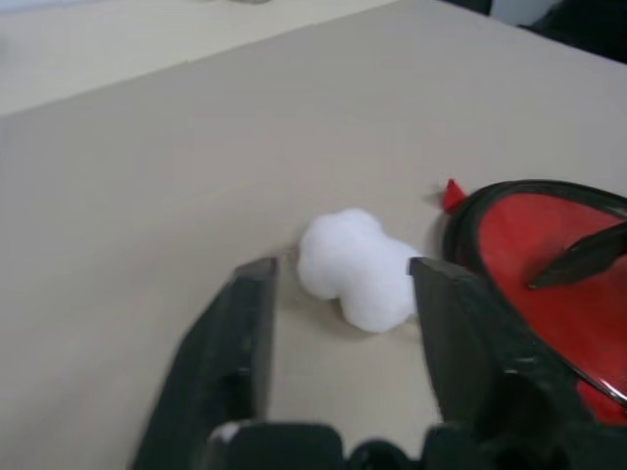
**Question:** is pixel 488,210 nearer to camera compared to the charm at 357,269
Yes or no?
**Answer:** no

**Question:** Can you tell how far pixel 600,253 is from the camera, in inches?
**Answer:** ~8.0 in

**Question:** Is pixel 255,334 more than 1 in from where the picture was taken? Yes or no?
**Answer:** yes

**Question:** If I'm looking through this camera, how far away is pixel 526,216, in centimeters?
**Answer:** ~25.2 cm

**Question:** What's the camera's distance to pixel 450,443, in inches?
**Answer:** ~2.3 in

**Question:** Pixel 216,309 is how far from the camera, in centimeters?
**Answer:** ~7.2 cm

